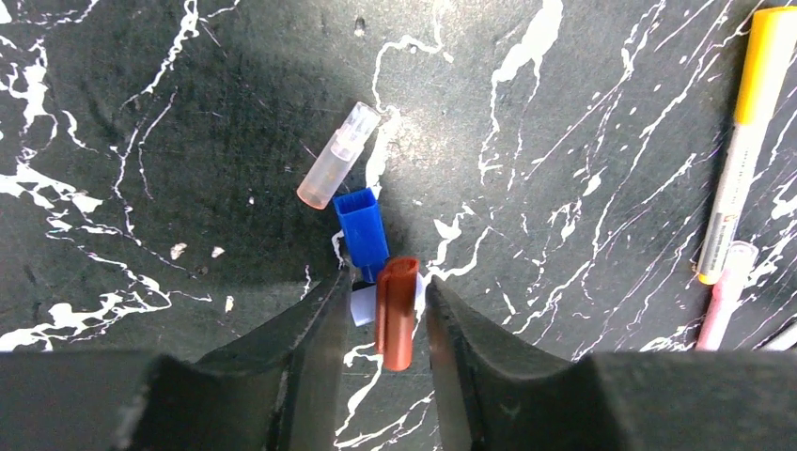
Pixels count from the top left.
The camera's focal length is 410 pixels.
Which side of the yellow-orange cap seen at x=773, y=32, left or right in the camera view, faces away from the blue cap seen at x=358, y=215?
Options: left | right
right

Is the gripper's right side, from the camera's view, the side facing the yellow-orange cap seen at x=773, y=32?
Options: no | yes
yes

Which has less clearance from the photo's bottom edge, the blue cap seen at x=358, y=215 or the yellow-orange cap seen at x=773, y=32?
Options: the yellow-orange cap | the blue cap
the blue cap

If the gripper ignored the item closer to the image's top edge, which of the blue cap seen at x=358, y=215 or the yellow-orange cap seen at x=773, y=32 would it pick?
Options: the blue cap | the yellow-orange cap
the blue cap

